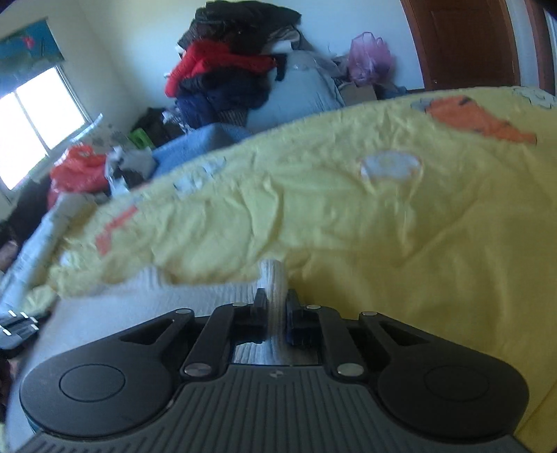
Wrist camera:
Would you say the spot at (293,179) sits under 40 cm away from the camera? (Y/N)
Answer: Y
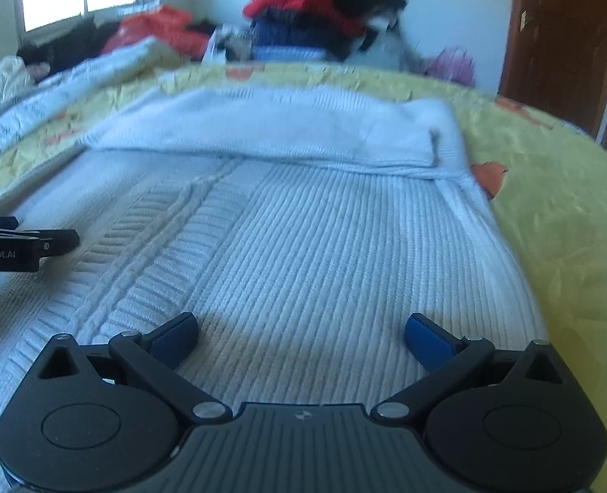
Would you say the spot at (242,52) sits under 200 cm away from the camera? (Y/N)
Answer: Y
